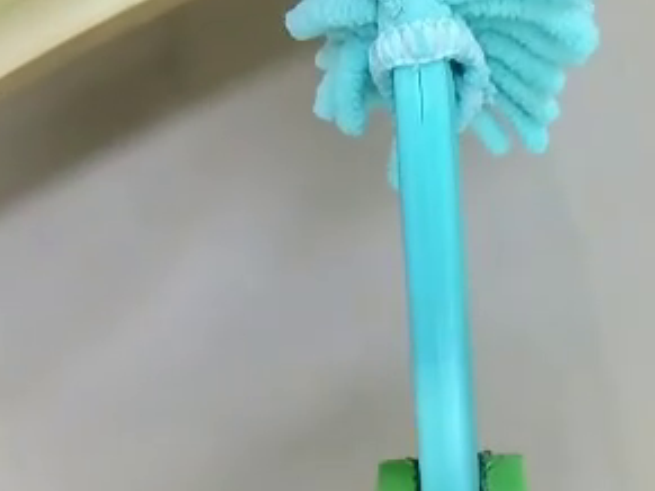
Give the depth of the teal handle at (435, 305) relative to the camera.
Approx. 5.0 in

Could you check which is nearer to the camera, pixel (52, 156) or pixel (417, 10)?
Pixel (417, 10)

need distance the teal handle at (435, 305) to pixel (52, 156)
Approx. 11.9 in

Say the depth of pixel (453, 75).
Approx. 5.1 in

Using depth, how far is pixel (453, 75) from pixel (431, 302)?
Approx. 1.5 in

